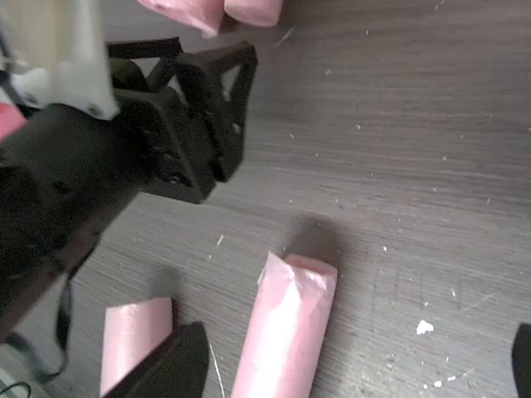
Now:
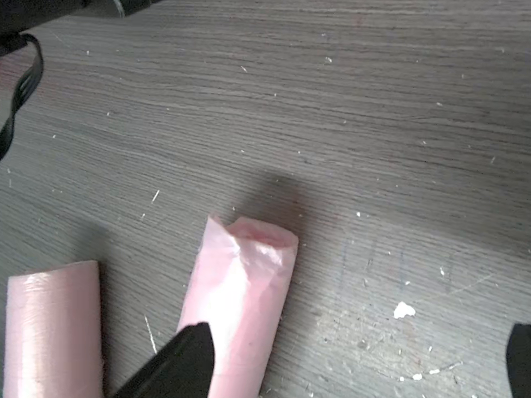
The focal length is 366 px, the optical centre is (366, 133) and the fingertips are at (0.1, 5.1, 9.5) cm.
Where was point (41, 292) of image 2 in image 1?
[132, 320]
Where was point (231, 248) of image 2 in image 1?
[287, 274]
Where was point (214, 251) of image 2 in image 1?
[274, 277]
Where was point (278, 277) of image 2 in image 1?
[323, 299]
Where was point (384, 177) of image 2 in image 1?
[404, 217]
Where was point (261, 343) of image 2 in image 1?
[311, 353]
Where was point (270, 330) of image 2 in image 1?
[318, 343]
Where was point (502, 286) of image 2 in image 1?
[502, 302]
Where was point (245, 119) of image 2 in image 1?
[293, 175]
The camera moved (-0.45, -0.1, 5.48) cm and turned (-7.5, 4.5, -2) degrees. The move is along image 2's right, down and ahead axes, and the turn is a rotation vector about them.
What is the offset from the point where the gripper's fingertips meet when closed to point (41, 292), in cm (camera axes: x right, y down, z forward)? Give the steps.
Match in image 1: (132, 320)
Lens distortion: small
Without the rotation = (132, 320) rotated by (7.5, -4.5, 2) degrees = (98, 263)
Shift in x = 98 - 41 = 57 px
Pixels from centre = 98 - 366 = -268 px
Depth = (focal length * move right - pixels from centre * move ahead) / shift = (366 * (-0.45) - (-268) * 5.48) / 57 = (-164.7 - (-1468.64)) / 57 = 1303.94 / 57 = 22.9 cm
Right of the camera ≈ -20.3 cm
Down from the camera ≈ 9.2 cm
From the fingertips = (right, down, depth) - fingertips = (-20.3, 9.2, 22.9) - (0.1, 5.1, 9.5) = (-20.4, 4.1, 13.4) cm
Between the fingers? no
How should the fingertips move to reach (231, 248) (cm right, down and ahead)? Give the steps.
Match in image 1: (287, 274)
Lens distortion: small, but non-square pixels can throw off triangulation
Depth ≈ 17.0 cm
Right of the camera ≈ -6.2 cm
Down from the camera ≈ 5.0 cm
From the fingertips = (right, down, depth) - fingertips = (-6.2, 5.0, 17.0) - (0.1, 5.1, 9.5) = (-6.3, -0.1, 7.5) cm
Between the fingers? no
